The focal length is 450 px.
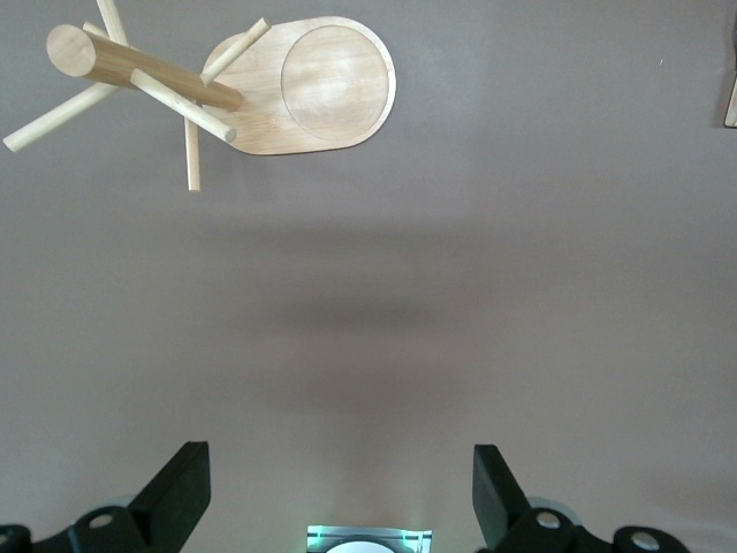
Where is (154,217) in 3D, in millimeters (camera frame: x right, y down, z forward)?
(-269, -80, 550)

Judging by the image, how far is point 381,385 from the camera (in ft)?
2.047

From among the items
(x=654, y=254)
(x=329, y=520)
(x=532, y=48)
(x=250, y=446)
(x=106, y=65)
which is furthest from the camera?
(x=329, y=520)

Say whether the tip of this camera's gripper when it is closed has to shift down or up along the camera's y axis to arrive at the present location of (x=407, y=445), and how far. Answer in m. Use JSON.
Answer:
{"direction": "down", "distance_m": 0.179}

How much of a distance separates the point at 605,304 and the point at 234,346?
0.498 metres

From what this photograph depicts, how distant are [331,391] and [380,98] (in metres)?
0.387

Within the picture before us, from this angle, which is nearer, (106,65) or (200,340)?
(106,65)

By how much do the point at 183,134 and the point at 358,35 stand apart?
230 millimetres

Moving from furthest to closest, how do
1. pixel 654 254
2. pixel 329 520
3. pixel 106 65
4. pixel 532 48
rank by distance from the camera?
pixel 329 520, pixel 654 254, pixel 532 48, pixel 106 65

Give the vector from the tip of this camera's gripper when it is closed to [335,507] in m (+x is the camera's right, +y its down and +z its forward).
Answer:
(-0.046, 0.290, 0.528)

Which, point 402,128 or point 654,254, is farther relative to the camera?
point 654,254

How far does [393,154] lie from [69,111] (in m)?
0.329

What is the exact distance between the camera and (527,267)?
1.869 ft

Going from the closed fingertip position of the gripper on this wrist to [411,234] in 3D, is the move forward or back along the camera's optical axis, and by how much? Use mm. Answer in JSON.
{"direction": "forward", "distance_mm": 392}

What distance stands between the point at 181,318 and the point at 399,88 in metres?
0.401

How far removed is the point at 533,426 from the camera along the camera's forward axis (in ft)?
2.120

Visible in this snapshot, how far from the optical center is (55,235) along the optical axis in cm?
55.7

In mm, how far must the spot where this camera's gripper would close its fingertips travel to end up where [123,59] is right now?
252

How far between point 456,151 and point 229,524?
656mm

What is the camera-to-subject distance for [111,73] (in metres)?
0.253

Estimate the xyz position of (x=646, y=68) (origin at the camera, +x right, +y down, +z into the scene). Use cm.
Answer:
(30.9, -23.9, 49.7)

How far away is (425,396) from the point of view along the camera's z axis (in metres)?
0.630

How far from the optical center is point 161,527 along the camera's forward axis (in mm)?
117

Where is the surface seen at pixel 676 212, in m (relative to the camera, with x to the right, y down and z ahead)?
(0.377, -0.085, 0.548)

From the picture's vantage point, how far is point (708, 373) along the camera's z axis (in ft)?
2.030

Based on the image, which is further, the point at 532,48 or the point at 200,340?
the point at 200,340

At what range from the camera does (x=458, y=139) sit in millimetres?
521
